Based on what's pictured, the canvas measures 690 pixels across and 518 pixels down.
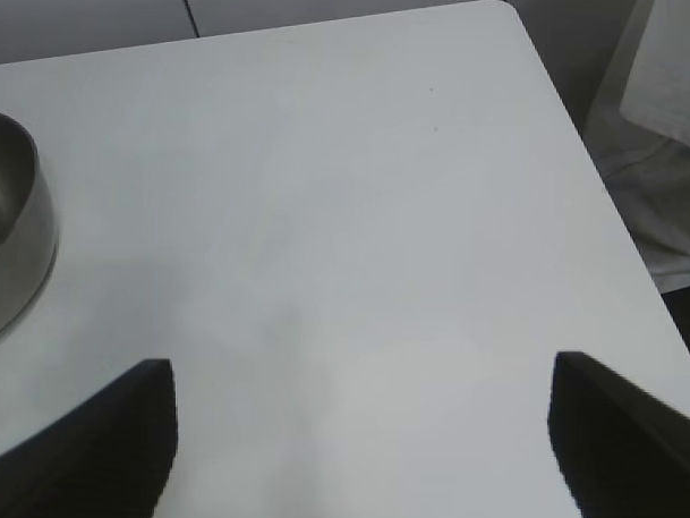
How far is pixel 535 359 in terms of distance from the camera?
14.71 inches

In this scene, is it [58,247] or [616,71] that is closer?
[58,247]

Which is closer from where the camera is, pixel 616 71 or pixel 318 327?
pixel 318 327

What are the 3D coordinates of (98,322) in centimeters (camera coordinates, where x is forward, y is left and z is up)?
(40.7, 17.0, -4.4)

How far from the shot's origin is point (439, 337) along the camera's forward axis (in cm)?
38.7

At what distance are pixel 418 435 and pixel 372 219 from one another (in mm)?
180

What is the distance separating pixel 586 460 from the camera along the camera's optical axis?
106 millimetres

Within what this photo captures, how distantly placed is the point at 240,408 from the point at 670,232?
524 millimetres

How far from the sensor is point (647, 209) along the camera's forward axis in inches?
26.01

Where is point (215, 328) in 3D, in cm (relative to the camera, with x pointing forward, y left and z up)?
(40.0, 8.8, -4.7)

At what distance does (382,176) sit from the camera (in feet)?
1.615

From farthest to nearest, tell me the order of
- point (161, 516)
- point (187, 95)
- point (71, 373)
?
point (187, 95)
point (71, 373)
point (161, 516)

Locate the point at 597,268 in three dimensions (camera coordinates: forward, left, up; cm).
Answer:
(41.9, -18.2, -0.6)

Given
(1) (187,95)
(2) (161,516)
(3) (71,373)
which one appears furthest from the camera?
(1) (187,95)

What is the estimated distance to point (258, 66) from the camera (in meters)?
0.612

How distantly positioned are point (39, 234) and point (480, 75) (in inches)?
16.66

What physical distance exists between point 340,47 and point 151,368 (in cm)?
57.5

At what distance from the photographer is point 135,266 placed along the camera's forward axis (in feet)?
1.438

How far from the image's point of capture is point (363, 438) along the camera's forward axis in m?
0.346

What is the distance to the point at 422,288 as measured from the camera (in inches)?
16.31

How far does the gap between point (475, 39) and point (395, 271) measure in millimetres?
335

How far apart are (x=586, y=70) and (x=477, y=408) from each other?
1.990 feet

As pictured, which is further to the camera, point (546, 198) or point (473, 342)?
point (546, 198)
